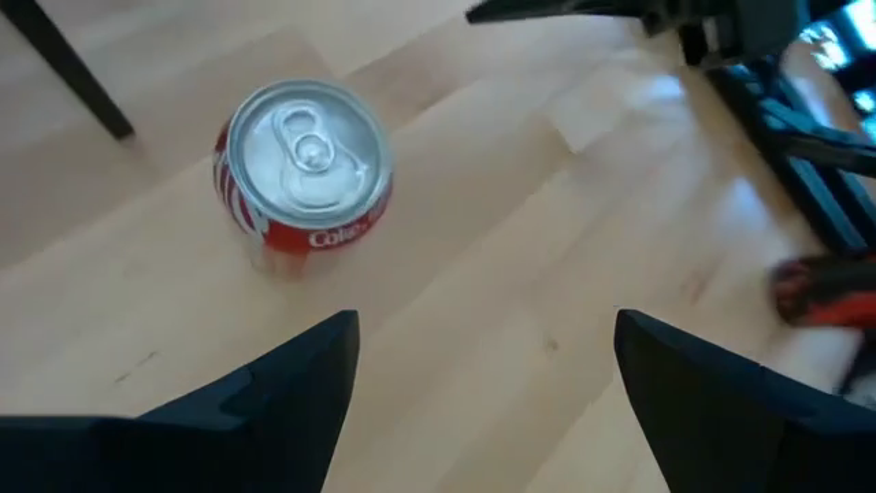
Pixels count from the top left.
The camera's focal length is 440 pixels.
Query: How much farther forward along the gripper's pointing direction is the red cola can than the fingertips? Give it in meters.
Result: About 0.057 meters, forward only.
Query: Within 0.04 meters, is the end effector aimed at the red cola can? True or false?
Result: False
